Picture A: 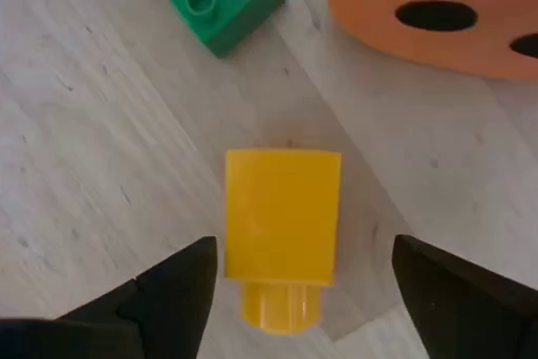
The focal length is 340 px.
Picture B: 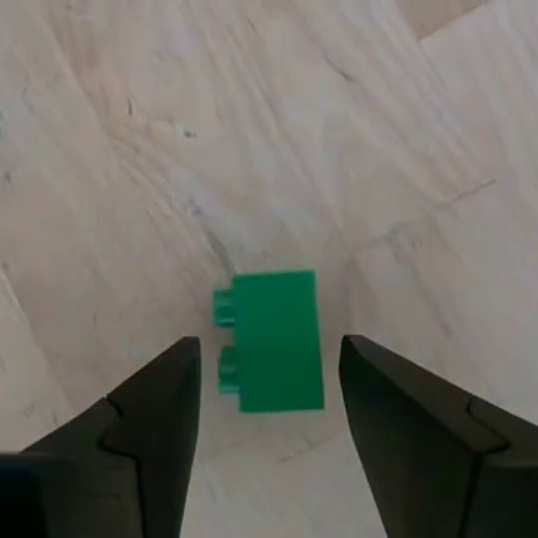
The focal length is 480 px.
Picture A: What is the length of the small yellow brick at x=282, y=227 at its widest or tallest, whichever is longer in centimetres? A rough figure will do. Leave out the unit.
6
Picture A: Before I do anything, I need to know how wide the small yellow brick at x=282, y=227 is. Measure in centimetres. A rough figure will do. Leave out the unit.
3
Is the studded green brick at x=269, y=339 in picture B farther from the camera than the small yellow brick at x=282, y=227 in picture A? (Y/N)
Y
